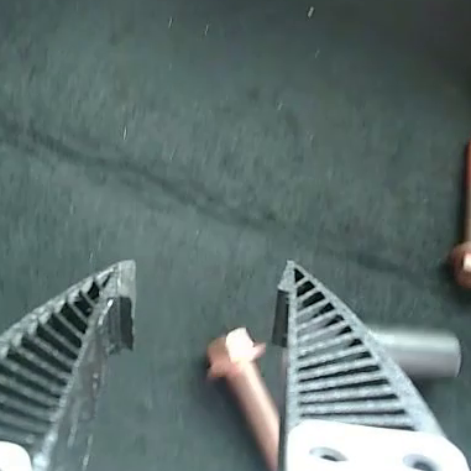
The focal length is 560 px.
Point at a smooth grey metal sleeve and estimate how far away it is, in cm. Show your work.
Location: (427, 354)
Edge pixels: (413, 378), (416, 329)
Size in pixels = √((416 - 413)² + (378 - 329)²) = 49 px
Actual size ≈ 1.6 cm
Distance = focal length × actual size / size in pixels = 560 × 1.6 / 49 = 18.3 cm
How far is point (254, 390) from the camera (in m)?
0.174
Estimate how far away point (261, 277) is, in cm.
20.6
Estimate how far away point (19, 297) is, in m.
0.184
